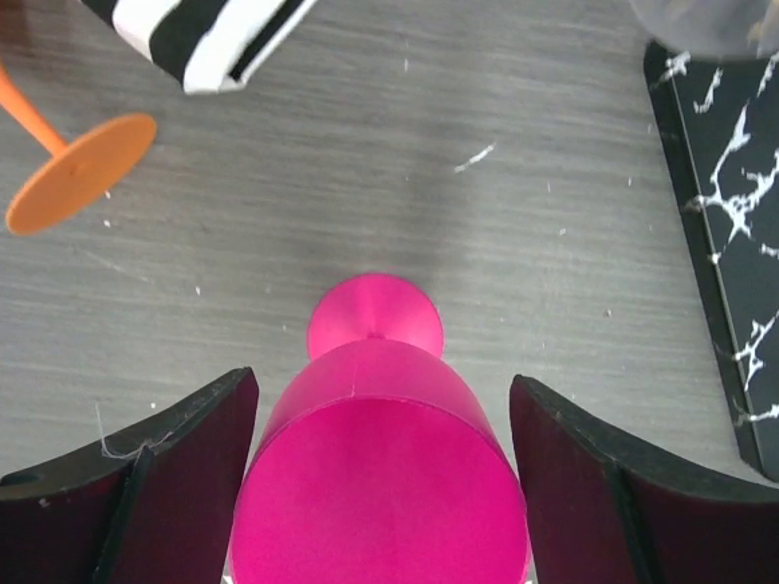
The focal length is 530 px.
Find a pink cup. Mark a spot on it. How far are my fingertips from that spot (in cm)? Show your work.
Where the fingertips would meet: at (380, 384), depth ≈ 14.9 cm
Pink cup: at (381, 533), depth ≈ 12.6 cm
Ahead = object depth - fingertip depth = 12.6 - 14.9 = -2.3 cm
Right of the fingertips ≈ 0.0 cm
Down from the fingertips ≈ 3.3 cm
Total distance = √(ahead² + right² + down²) = √((-2.3)² + 0.0² + 3.3²) = 4.0 cm
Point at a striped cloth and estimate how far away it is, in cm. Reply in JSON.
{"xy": [211, 43], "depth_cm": 22.7}
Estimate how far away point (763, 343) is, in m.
0.28
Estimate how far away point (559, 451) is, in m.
0.11
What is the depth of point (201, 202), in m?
0.27
